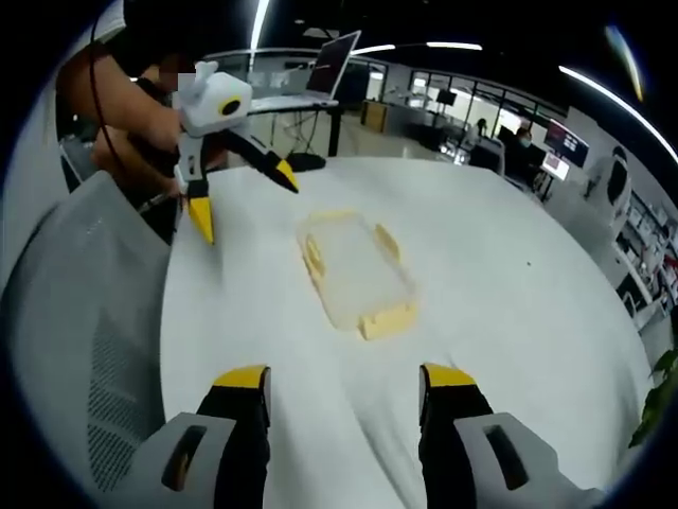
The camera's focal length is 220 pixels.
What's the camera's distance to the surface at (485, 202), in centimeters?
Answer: 53.0 centimeters
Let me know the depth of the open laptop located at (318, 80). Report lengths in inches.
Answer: 22.7 inches
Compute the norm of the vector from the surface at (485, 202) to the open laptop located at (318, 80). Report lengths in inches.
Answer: 26.2 inches
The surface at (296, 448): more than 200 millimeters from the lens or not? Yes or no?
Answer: No
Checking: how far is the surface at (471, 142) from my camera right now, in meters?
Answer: 3.682 meters
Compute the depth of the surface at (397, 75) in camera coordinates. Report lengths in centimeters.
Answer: 403.5 centimeters
